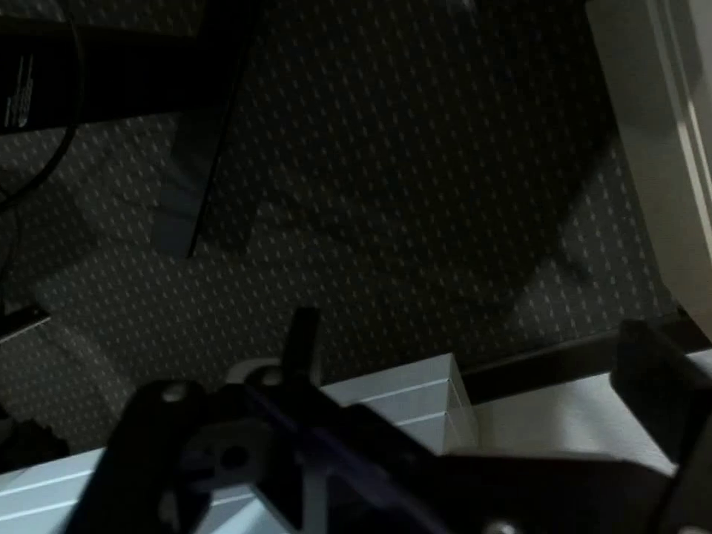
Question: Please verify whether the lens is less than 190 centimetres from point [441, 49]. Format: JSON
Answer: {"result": true}

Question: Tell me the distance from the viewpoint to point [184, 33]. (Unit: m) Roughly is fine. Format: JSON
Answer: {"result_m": 0.87}

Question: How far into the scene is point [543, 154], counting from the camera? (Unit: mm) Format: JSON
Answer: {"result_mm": 810}

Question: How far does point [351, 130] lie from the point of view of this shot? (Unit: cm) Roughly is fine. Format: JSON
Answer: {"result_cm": 87}

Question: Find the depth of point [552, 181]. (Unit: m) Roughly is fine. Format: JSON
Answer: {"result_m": 0.82}

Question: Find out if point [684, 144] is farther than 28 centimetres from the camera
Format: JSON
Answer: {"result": true}

